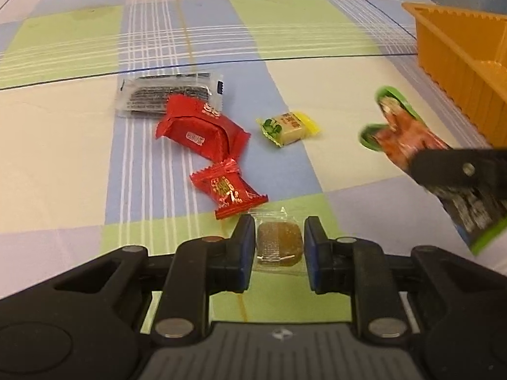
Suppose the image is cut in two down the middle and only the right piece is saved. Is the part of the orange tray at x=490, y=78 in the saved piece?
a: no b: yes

b

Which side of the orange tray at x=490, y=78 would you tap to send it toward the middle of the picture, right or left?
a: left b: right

b

